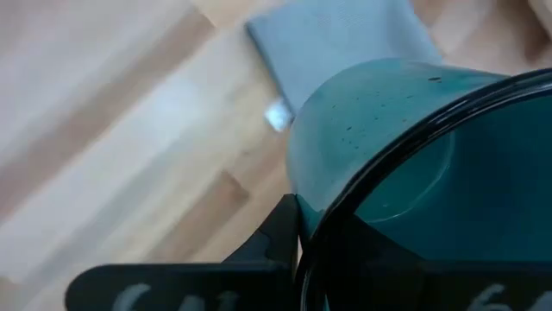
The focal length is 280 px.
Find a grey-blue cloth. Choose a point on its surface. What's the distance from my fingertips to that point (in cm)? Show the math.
Where the fingertips would meet: at (304, 207), depth ≈ 11.0 cm
Grey-blue cloth: at (316, 35), depth ≈ 25.9 cm
Ahead = object depth − fingertip depth = 25.9 − 11.0 = 14.9 cm
Right of the fingertips ≈ 2.5 cm
Down from the fingertips ≈ -13.3 cm
Total distance = √(ahead² + right² + down²) = √(14.9² + 2.5² + (-13.3)²) = 20.1 cm
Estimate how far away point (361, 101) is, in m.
0.105
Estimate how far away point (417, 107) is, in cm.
7.7
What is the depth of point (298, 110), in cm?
26.1
